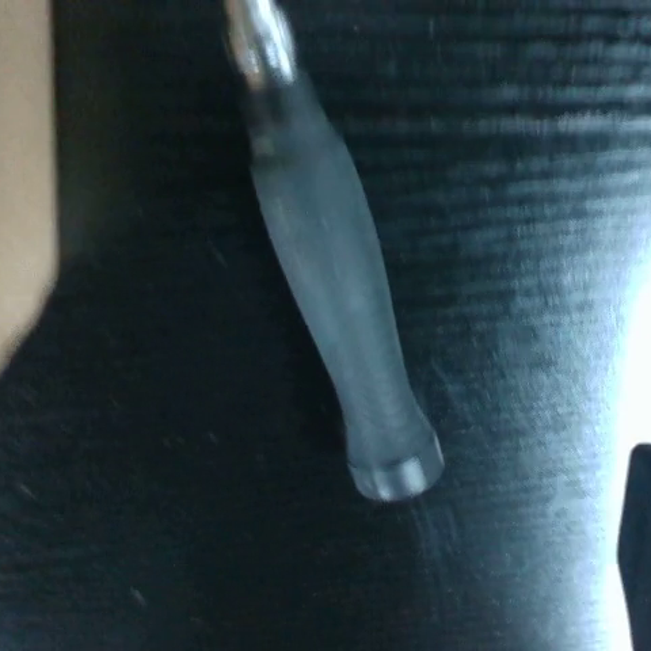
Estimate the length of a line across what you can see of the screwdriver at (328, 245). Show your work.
Actual size ≈ 2.1 cm
Edge pixels: (280, 261), (376, 230)
Apparent size = √((376 - 280)² + (261 - 230)²) = 101 px
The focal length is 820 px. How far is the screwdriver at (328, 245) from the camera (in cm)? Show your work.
Depth = focal length · actual size / apparent size = 820 · 2.1 / 101 = 17.0 cm
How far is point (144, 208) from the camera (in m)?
0.17
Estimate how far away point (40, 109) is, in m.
0.16
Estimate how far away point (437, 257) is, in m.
0.19
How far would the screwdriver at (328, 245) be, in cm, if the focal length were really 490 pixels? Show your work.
Depth = focal length · actual size / apparent size = 490 · 2.1 / 101 = 10.2 cm
